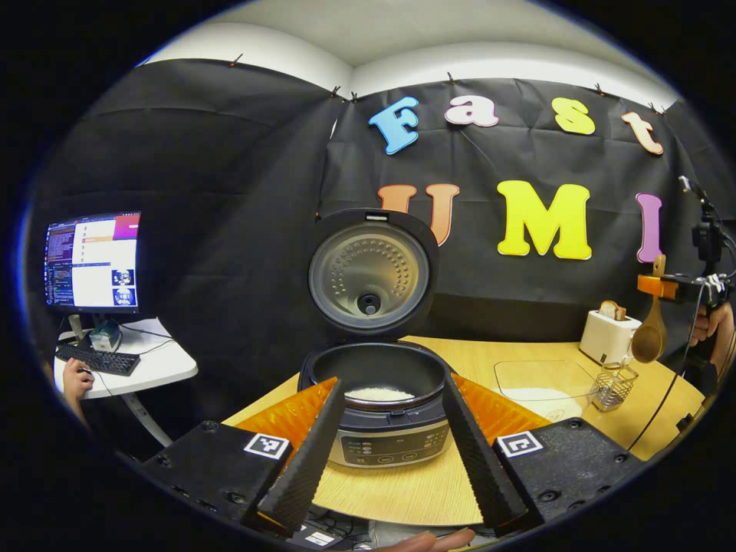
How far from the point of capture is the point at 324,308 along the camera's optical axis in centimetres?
37.9

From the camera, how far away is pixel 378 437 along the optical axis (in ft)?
0.621

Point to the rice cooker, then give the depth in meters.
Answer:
[388,429], 0.188 meters

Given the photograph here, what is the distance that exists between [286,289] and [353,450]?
820 mm

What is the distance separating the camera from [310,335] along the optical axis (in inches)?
40.16

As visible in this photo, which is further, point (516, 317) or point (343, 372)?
point (516, 317)

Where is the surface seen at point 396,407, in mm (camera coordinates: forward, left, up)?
(216, -26, -154)

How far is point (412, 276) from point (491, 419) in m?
0.324

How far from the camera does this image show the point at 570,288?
589 millimetres

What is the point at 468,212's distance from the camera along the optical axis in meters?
0.758

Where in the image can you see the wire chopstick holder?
(613, 386)

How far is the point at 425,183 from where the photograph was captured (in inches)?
32.83

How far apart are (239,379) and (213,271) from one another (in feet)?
1.603

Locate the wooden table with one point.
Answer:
(399, 491)

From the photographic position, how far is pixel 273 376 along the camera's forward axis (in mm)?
904

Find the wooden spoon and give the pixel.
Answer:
(649, 333)

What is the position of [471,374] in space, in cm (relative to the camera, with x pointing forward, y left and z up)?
(52.9, -25.7, -28.6)

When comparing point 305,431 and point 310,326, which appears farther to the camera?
point 310,326

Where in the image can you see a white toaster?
[608,333]

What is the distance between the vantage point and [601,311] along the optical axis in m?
0.474

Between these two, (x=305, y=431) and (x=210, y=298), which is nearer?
(x=305, y=431)

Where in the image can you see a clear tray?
(544,383)

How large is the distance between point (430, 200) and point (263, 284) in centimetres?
72.0
